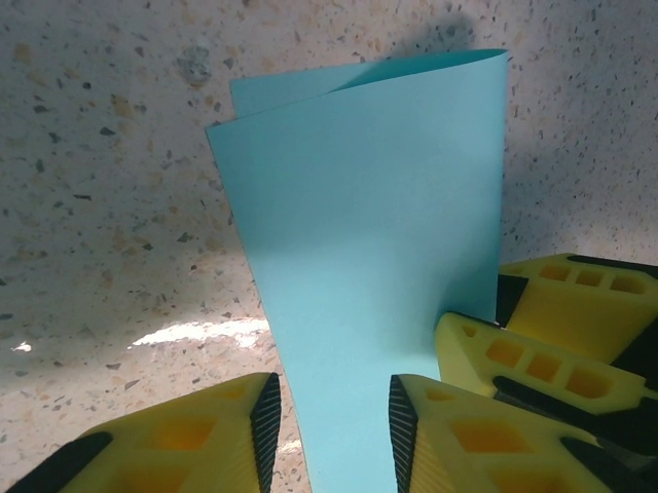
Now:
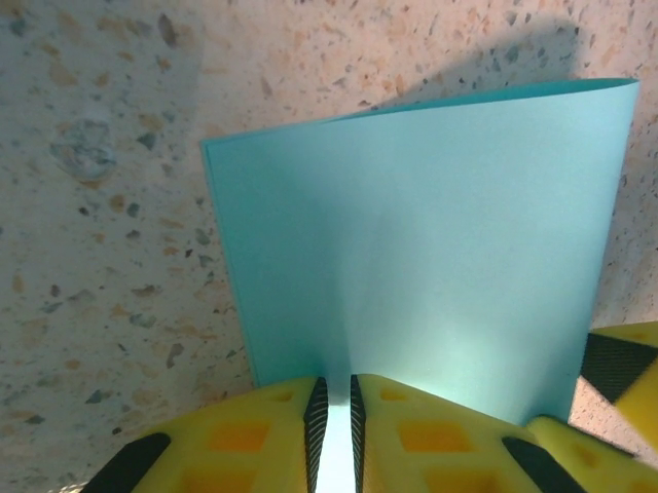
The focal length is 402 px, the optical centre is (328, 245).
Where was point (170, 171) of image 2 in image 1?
[240, 84]
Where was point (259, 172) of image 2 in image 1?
[291, 91]
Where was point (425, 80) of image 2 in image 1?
[393, 43]
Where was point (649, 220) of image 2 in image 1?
[565, 170]
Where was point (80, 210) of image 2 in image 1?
[188, 102]
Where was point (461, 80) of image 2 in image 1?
[417, 45]
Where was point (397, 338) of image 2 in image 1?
[380, 230]
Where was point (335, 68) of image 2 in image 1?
[338, 29]
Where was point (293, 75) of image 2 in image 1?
[313, 31]
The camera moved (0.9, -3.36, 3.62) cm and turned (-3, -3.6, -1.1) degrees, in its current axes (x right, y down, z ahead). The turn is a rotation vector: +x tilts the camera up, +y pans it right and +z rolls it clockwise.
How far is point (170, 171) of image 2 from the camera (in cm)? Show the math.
Match in image 1: (240, 84)
Lens distortion: small
Corrected for the turn = (240, 84) rotated by (3, 3.6, 1.1) degrees = (268, 60)
Parallax in y = 60 - 171 = -111 px
Pixels from centre = 60 - 245 = -185 px
Depth = (focal length × move down - pixels from centre × move ahead) / parallax = (402 × (-3.36) - (-185) × 3.62) / (-111) = (-1350.72 - (-669.7)) / (-111) = -681.02 / (-111) = 6.1 cm
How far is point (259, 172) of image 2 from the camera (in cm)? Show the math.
Match in image 1: (291, 91)
Lens distortion: small
Corrected for the turn = (291, 91) rotated by (3, 3.6, 1.1) degrees = (319, 66)
Parallax in y = 66 - 172 = -106 px
Pixels from centre = 66 - 245 = -179 px
Depth = (focal length × move down - pixels from centre × move ahead) / parallax = (402 × (-3.36) - (-179) × 3.62) / (-106) = (-1350.72 - (-647.98)) / (-106) = -702.74 / (-106) = 6.6 cm
